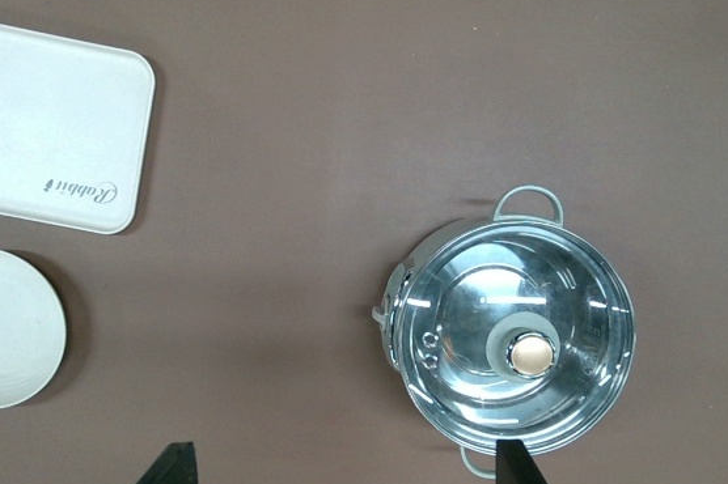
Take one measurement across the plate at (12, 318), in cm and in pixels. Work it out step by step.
Real size ≈ 18.5 cm
Edges: (12, 255), (12, 404)
Apparent size = 404 - 255 = 149 px
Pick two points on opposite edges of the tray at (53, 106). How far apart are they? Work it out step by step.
Real size ≈ 22.2 cm
Edges: (27, 219), (61, 37)
Apparent size = sqrt((61 - 27)^2 + (219 - 37)^2) = 185 px
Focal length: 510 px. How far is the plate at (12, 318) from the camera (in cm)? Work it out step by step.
Depth = focal length * real size / apparent size = 510 * 18.5 / 149 = 63.3 cm
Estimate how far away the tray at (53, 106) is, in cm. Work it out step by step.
Depth = focal length * real size / apparent size = 510 * 22.2 / 185 = 61.2 cm
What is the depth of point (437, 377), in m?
0.570
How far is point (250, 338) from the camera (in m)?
0.635
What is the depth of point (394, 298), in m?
0.523
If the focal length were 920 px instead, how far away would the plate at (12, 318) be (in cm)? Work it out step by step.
Depth = focal length * real size / apparent size = 920 * 18.5 / 149 = 114.2 cm
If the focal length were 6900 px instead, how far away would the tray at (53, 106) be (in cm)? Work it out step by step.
Depth = focal length * real size / apparent size = 6900 * 22.2 / 185 = 828.0 cm
